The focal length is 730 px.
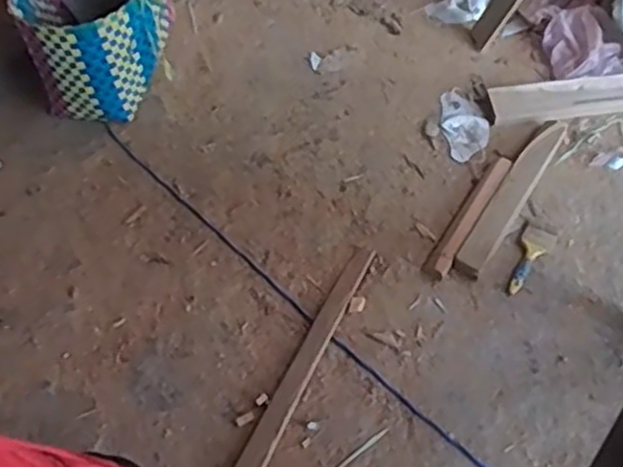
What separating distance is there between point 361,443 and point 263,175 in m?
0.71

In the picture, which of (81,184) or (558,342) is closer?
(558,342)

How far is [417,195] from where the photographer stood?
1.74m

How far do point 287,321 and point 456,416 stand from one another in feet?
1.34

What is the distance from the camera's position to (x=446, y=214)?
170.3 centimetres

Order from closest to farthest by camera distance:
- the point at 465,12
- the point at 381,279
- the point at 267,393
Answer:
the point at 267,393, the point at 381,279, the point at 465,12

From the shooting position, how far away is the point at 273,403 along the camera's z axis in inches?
57.23

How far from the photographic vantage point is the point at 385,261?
1.64 meters

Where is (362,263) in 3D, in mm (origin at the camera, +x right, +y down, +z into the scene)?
(116, 68, 1645)

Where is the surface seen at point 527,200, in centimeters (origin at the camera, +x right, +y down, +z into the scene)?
(51.6, -7.8, 170.3)

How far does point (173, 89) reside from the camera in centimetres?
203.8

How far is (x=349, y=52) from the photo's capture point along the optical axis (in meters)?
2.10

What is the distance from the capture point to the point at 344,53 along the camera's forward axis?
2.09m

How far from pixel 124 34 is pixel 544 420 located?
130.6cm

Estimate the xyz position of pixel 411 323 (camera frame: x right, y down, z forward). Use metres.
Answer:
(0.215, 0.191, 1.542)

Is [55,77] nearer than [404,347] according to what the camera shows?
No

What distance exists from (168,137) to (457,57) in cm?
83.9

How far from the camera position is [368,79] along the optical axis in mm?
2029

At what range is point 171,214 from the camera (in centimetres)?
177.0

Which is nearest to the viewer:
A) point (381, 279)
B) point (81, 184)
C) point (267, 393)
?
point (267, 393)

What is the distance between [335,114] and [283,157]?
0.658 ft

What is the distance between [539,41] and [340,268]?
3.114 feet
